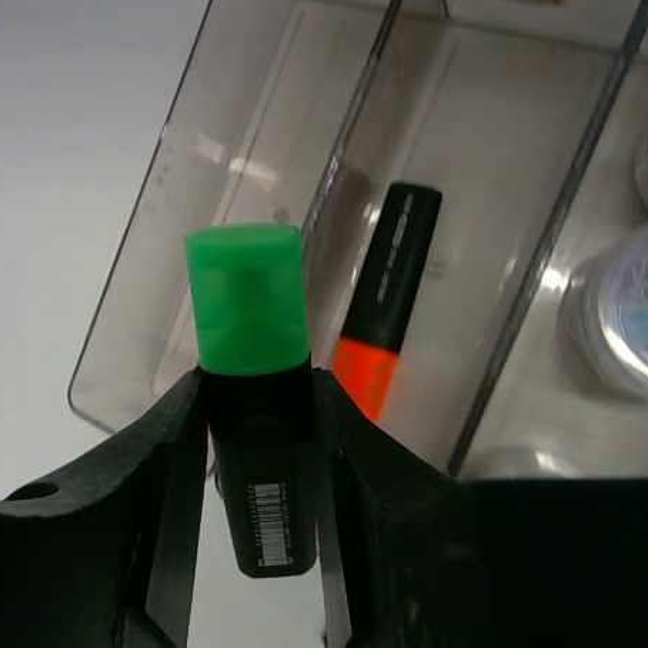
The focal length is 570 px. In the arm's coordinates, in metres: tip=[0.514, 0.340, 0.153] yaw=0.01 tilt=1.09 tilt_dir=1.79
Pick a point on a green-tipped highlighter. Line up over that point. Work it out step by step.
Green-tipped highlighter: pixel (244, 266)
Where the gripper would land: (261, 382)
Error right in the image ~ 0.011 m (measured in the arm's xy plane; from this camera angle, the point appears left of the landing spot)
Error up in the image ~ 0.022 m
Image right, in the arm's axes = (cos(yaw), sin(yaw)) = (cos(0.01), sin(0.01)) = (1.000, 0.010)
Image up, in the arm's axes = (-sin(yaw), cos(yaw)) = (-0.010, 1.000)
Move = error right * image right + error up * image up = 0.011 * (1.000, 0.010) + 0.022 * (-0.010, 1.000) = (0.011, 0.022) m
Goal = tip + move = (0.514, 0.340) + (0.011, 0.022) = (0.525, 0.362) m
Distance to move = sqrt(0.011**2 + 0.022**2) = 0.025 m
Lined up to begin with (within 0.02 m)? 0.025 >= 0.02, so no
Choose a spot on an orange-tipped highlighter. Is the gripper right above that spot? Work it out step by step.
Orange-tipped highlighter: pixel (378, 316)
Where the gripper would land: (261, 382)
Error right in the image ~ 0.011 m
Error up in the image ~ 0.031 m
Image right, in the arm's axes = (cos(yaw), sin(yaw)) = (cos(0.01), sin(0.01)) = (1.000, 0.010)
Image up, in the arm's axes = (-sin(yaw), cos(yaw)) = (-0.010, 1.000)
Move = error right * image right + error up * image up = 0.011 * (1.000, 0.010) + 0.031 * (-0.010, 1.000) = (0.011, 0.031) m
Goal = tip + move = (0.514, 0.340) + (0.011, 0.031) = (0.525, 0.371) m
Distance to move = sqrt(0.011**2 + 0.031**2) = 0.033 m
Lined up (within 0.02 m)? 0.033 >= 0.02, so no
